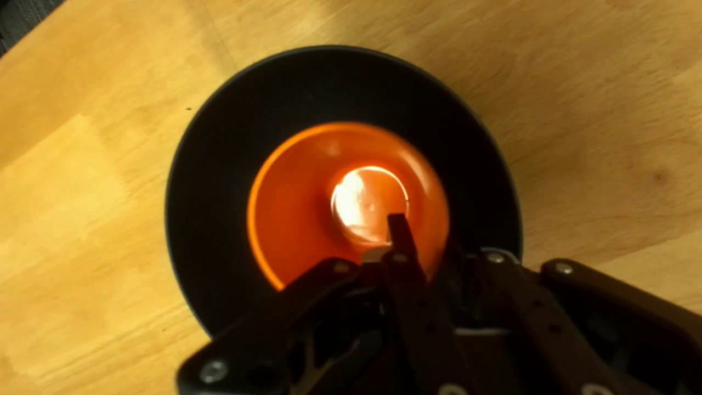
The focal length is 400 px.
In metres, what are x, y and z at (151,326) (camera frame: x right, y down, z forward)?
(-0.155, 0.098, 0.308)

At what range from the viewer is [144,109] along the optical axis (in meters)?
0.274

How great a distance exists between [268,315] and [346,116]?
0.111 metres

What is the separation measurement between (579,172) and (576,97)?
39mm

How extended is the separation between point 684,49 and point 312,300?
213 mm

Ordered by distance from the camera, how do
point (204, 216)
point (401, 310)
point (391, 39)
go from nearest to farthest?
point (401, 310) → point (204, 216) → point (391, 39)

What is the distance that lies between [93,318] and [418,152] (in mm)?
300

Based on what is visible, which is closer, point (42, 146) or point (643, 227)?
point (643, 227)

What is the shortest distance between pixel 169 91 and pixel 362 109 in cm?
15.5

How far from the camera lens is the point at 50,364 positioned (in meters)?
0.345

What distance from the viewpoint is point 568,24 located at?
0.662 feet

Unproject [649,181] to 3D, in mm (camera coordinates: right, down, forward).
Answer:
(151, -9, 205)

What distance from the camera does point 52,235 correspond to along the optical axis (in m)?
0.316

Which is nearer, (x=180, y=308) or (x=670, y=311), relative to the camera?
(x=670, y=311)

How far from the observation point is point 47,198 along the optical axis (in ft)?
1.020

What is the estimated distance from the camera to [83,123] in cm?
29.0

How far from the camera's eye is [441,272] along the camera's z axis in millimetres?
168

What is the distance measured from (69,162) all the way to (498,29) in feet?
1.003

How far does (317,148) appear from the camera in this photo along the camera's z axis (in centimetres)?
18.9

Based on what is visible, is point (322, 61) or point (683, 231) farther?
point (683, 231)

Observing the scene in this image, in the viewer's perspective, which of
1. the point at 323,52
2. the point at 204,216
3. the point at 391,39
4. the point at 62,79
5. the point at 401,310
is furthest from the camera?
the point at 62,79

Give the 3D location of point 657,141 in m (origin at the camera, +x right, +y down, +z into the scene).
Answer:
(0.152, -0.029, 0.201)

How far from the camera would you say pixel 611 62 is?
7.87 inches
